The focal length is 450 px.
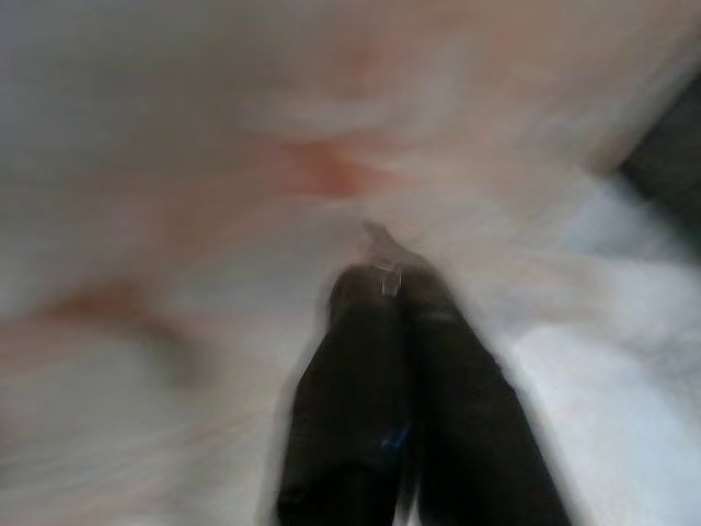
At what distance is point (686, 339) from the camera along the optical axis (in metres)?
0.812

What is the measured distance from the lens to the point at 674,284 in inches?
33.37

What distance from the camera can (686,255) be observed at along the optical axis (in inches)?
31.80

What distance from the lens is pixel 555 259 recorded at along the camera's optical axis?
0.851 metres

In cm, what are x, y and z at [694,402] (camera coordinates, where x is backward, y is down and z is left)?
(-77.6, 25.8, -61.3)

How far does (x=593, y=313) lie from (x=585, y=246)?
13.8cm

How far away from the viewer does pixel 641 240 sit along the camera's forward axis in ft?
2.836

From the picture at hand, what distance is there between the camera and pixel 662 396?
0.778 meters

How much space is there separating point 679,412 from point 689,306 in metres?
0.203

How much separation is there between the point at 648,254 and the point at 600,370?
26.5cm

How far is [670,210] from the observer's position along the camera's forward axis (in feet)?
2.606

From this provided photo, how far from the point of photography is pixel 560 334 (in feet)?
2.611

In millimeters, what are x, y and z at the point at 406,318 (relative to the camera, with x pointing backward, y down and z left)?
(-70, 10, -9)

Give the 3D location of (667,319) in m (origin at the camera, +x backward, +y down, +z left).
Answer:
(-0.827, 0.117, -0.602)

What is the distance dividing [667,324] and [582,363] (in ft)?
0.653

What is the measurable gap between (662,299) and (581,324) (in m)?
0.183

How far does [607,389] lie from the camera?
0.772m
